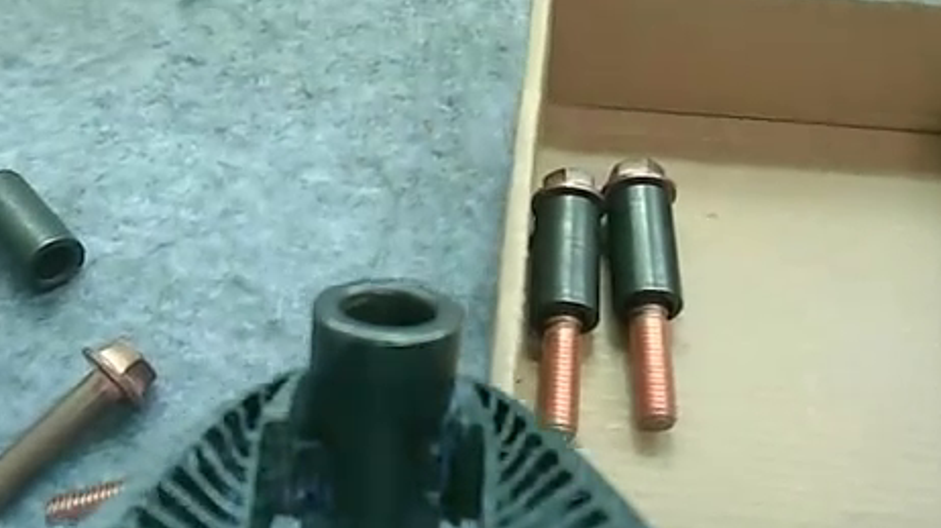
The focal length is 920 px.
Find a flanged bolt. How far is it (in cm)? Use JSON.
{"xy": [644, 286], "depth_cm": 22.9}
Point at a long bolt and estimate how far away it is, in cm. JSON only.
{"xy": [121, 378], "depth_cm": 21.8}
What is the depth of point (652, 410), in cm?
21.7
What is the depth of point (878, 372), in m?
0.233
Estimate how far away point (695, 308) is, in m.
0.244
